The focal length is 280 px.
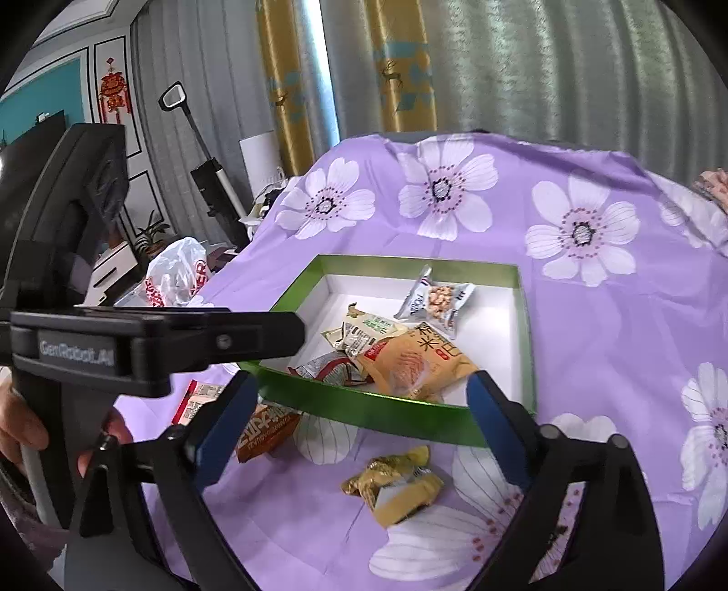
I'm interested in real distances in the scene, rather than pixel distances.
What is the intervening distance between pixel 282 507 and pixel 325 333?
202 millimetres

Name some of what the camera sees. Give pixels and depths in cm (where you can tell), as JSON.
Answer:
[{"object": "smaller red-edged packet", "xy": [196, 400]}, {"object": "crumpled gold-green packet", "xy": [394, 482], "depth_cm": 16.1}]

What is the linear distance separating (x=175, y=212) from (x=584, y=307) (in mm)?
2533

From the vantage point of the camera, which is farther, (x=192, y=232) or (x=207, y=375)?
(x=192, y=232)

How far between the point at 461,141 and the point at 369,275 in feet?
1.17

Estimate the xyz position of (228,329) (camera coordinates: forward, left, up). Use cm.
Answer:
(8.2, 4.4, -1.0)

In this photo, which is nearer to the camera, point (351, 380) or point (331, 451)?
point (331, 451)

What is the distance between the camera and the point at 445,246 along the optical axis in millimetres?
502

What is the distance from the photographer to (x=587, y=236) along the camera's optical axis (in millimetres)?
384

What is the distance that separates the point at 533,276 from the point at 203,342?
452mm

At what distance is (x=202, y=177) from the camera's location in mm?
1086

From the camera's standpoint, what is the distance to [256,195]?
3.667ft

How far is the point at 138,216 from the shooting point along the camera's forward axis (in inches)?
64.83

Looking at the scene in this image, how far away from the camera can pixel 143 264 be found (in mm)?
1638

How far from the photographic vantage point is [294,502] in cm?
18.8

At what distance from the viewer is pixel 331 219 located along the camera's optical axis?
64.6cm

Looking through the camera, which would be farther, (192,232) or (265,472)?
(192,232)

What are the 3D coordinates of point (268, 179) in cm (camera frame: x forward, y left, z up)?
(107.8, 41.9, 50.5)
